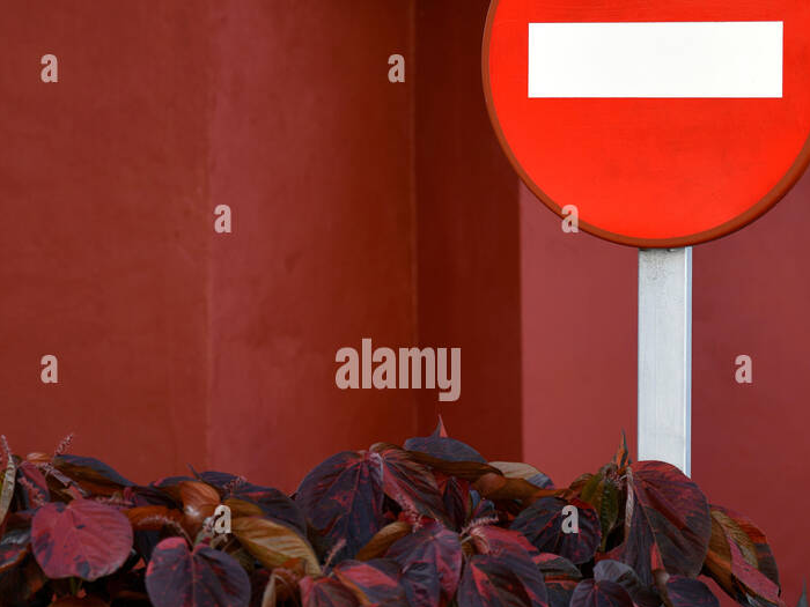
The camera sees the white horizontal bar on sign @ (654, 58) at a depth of 3.3 m.
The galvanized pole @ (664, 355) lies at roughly 3.3 m from the camera.
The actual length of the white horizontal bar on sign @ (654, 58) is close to 0.4 m.
